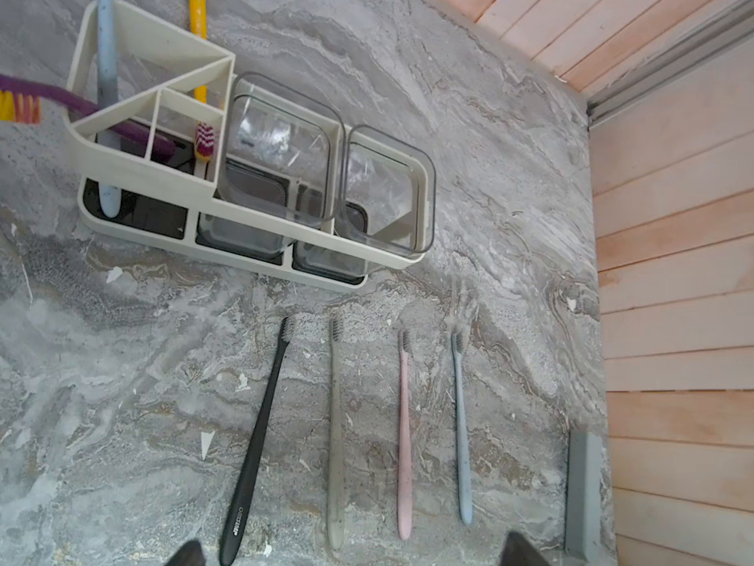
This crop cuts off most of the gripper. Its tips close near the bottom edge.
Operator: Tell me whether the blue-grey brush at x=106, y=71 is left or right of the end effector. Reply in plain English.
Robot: Should be left.
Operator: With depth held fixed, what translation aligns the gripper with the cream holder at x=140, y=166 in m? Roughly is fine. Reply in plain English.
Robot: Jog 0.11 m left and 0.06 m up.
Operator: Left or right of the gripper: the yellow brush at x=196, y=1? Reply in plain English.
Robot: Left for the yellow brush at x=196, y=1.
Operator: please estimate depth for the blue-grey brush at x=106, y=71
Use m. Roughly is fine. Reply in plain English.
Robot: 0.21 m, roughly.
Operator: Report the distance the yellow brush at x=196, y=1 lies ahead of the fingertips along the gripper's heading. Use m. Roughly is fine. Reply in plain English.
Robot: Around 0.34 m forward.
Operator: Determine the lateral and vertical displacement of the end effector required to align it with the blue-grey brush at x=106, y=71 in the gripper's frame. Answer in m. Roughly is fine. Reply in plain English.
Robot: The gripper should go 0.12 m left and 0.10 m up.
